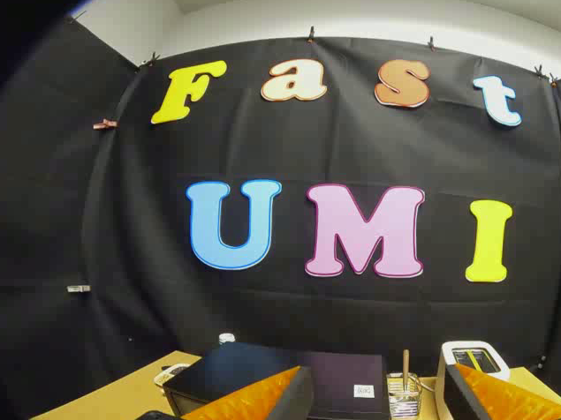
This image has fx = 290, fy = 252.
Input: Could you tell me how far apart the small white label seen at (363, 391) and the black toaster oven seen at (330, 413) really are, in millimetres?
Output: 74 millimetres
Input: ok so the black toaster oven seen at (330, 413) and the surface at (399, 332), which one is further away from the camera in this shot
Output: the surface at (399, 332)
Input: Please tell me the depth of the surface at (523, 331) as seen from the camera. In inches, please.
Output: 25.0 inches
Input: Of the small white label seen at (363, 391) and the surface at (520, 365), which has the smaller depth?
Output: the small white label seen at (363, 391)
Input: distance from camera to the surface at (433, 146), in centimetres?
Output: 83.8 centimetres
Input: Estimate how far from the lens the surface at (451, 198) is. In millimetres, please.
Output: 791 millimetres
